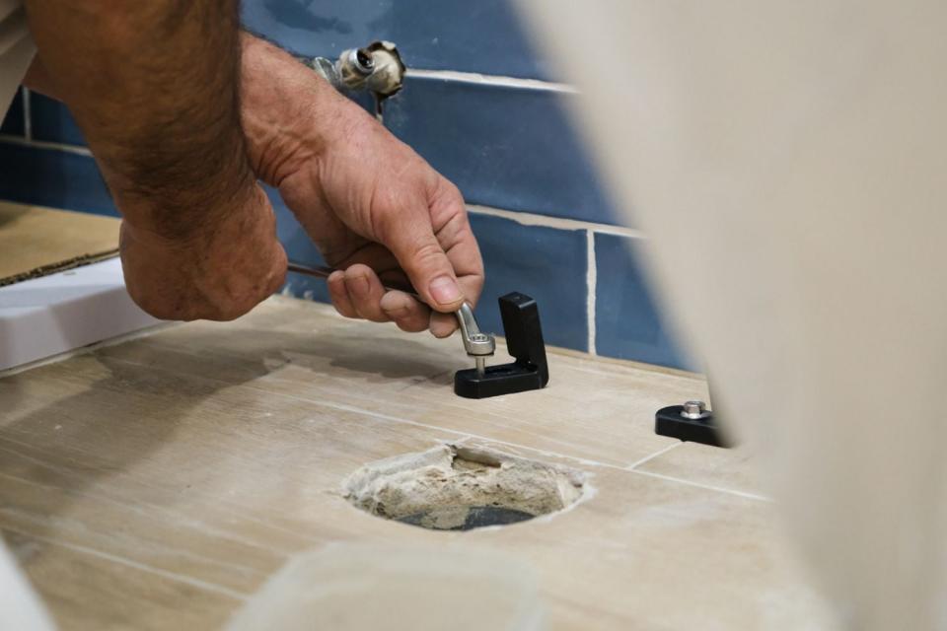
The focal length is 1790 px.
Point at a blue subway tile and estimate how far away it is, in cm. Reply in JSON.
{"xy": [505, 272], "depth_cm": 99.7}
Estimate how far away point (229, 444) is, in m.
0.84
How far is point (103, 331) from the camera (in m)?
0.98
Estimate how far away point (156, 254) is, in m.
0.87
